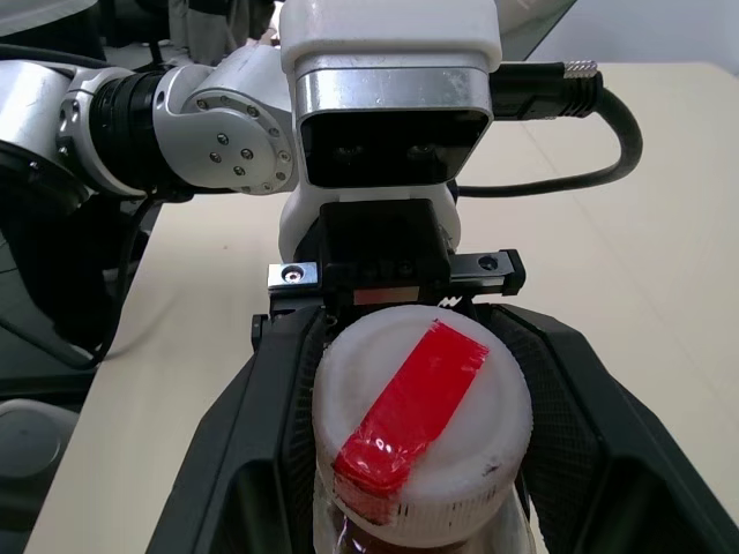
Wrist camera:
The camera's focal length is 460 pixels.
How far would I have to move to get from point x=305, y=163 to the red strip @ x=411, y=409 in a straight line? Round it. 6 centimeters
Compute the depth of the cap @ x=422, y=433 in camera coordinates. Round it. 7 centimeters
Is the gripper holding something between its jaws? Yes, it is holding a bottle.
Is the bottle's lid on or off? The lid is on the bottle.
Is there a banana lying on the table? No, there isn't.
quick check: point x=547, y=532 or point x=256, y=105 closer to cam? Point x=547, y=532
